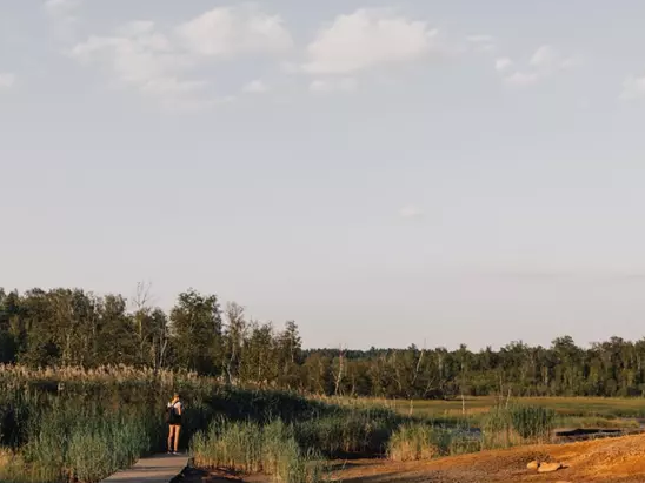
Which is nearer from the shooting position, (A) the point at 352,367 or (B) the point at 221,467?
(B) the point at 221,467

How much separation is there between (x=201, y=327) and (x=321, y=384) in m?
7.91

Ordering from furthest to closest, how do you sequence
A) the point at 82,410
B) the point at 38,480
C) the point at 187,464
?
the point at 82,410 > the point at 187,464 > the point at 38,480

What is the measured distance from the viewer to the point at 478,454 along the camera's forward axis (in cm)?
1953

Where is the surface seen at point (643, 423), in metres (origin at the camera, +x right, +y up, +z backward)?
(13.46, -7.84, -39.94)

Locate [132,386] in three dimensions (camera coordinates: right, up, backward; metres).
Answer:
(-4.93, -3.75, -23.17)

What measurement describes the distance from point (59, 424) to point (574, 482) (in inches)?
379

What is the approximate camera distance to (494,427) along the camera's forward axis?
84.2 ft

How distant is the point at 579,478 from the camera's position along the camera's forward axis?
15088 millimetres

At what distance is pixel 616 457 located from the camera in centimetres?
1574

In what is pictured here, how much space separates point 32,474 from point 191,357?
1464 inches

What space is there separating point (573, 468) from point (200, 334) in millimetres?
37811

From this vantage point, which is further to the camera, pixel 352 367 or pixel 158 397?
pixel 352 367

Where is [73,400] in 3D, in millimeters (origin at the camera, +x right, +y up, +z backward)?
(-5682, -3624, -20254)

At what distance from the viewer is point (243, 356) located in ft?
180

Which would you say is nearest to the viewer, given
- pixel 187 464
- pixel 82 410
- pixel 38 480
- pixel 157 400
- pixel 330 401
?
pixel 38 480

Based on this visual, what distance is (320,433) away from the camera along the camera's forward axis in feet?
80.5

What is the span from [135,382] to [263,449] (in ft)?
24.1

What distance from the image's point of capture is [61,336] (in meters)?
55.6

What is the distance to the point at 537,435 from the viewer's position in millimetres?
26385

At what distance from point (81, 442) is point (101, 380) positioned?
7.80m

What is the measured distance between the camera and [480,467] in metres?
17.6

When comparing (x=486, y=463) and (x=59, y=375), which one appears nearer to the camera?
(x=486, y=463)
